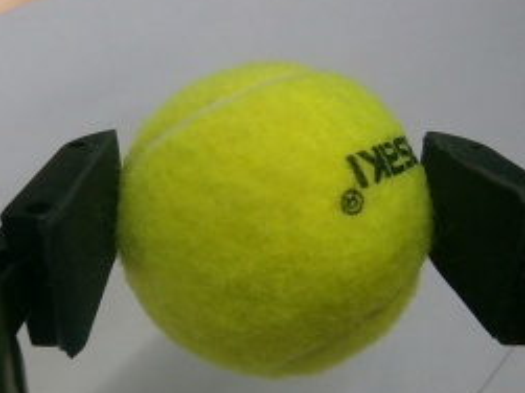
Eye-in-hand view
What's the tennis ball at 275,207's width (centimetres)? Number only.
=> 6.7
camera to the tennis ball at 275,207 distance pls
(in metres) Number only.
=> 0.083
